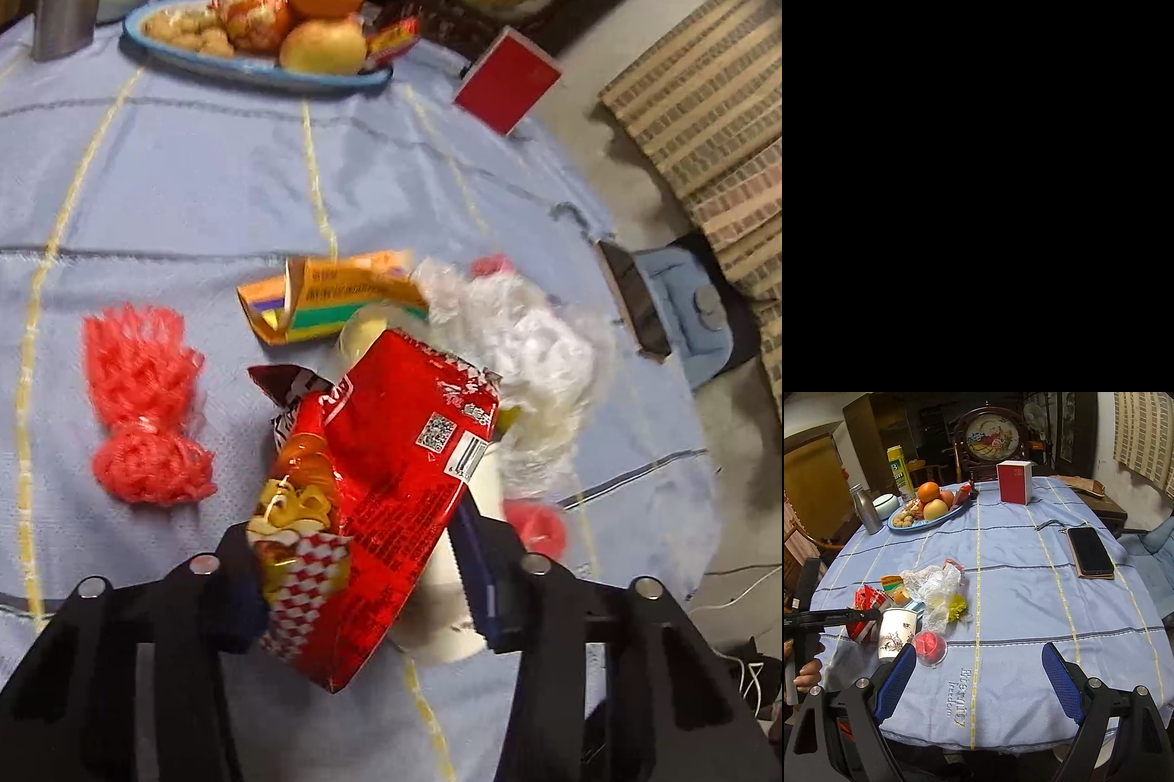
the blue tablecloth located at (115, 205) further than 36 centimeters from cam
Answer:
Nope
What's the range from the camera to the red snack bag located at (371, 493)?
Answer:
Around 9.8 centimeters.
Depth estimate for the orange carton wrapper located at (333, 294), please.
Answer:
It's roughly 15.4 centimeters from the lens.
